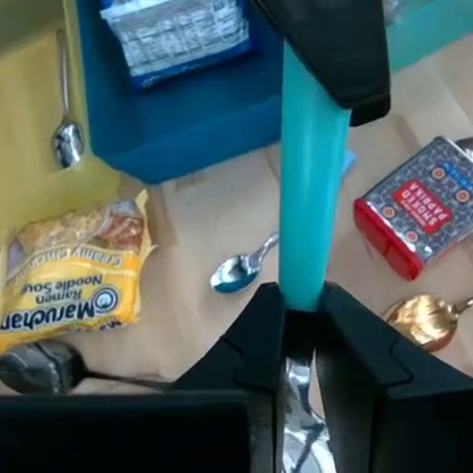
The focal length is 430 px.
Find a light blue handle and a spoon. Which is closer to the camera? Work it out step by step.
Light blue handle: pixel (315, 120), depth ≈ 8.3 cm
Spoon: pixel (423, 315), depth ≈ 28.5 cm
Compare the depths: 8.3 < 28.5
Closer: light blue handle
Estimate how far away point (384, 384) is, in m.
0.062
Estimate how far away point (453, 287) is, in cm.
30.8
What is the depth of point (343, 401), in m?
0.081
